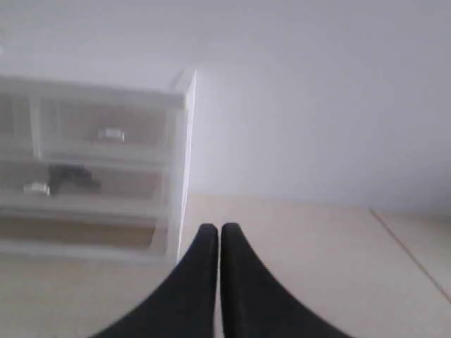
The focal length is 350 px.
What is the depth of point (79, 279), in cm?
42.5
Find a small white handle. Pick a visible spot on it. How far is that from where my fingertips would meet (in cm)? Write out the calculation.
Where the fingertips would meet: pixel (223, 247), depth ≈ 12.0 cm
Small white handle: pixel (111, 134), depth ≈ 44.5 cm
Ahead = object depth - fingertip depth = 44.5 - 12.0 = 32.5 cm
Right of the fingertips ≈ -14.4 cm
Down from the fingertips ≈ -5.8 cm
Total distance = sqrt(ahead^2 + right^2 + down^2) = sqrt(32.5^2 + (-14.4)^2 + (-5.8)^2) = 36.0 cm
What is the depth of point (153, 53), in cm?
60.9
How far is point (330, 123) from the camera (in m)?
0.658
